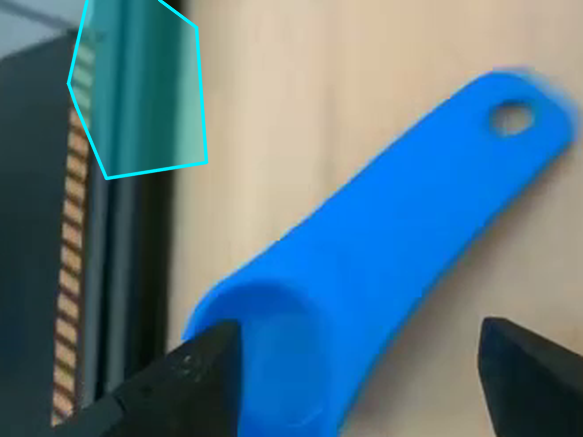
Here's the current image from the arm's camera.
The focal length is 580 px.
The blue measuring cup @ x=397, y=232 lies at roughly 13.3 cm from the camera.
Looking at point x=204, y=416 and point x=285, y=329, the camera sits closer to point x=204, y=416.
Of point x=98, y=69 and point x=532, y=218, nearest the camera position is point x=532, y=218.
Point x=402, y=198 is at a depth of 13.5 cm.
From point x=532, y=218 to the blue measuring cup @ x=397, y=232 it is 3.4 cm.
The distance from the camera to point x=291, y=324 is 14.3 cm.
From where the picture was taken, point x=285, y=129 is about 18.2 cm away.
